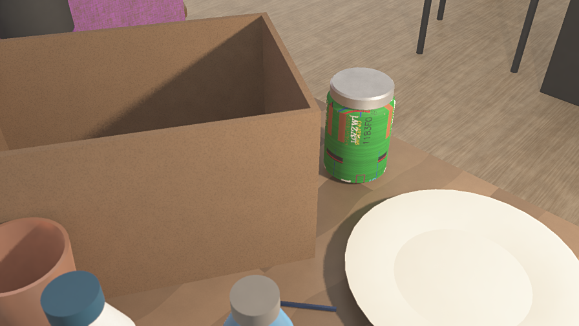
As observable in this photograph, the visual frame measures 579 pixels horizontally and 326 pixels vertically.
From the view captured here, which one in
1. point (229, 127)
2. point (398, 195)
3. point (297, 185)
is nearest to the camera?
point (229, 127)

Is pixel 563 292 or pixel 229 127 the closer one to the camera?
pixel 229 127

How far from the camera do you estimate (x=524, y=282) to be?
1.616 ft

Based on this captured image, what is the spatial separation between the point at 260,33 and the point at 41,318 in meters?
0.349

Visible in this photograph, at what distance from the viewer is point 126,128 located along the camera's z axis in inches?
23.76

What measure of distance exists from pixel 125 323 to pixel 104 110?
32.9 cm

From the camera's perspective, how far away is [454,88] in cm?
201.2

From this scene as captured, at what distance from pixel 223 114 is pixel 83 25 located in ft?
1.036

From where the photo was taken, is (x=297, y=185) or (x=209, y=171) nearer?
(x=209, y=171)

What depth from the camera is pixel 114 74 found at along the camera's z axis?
0.561m

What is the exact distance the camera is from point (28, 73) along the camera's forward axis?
1.762 ft

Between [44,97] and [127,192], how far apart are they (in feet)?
0.693

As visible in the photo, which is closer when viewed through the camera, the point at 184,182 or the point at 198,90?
the point at 184,182

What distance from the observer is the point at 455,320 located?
46.0 cm

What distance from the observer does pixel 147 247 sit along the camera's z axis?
1.501ft

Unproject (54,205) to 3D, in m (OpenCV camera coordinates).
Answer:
(-0.180, 0.032, 0.407)

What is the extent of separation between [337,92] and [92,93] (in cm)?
26.1

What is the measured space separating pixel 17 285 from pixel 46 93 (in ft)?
0.715

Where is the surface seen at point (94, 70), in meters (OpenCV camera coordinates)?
(-0.203, -0.096, 0.553)

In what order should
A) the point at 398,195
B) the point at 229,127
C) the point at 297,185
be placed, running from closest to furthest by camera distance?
1. the point at 229,127
2. the point at 297,185
3. the point at 398,195

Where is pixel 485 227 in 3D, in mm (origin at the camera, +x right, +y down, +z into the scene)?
(200, 66, 543)

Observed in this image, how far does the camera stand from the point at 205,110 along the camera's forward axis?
615mm

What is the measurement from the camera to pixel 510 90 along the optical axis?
1997 millimetres
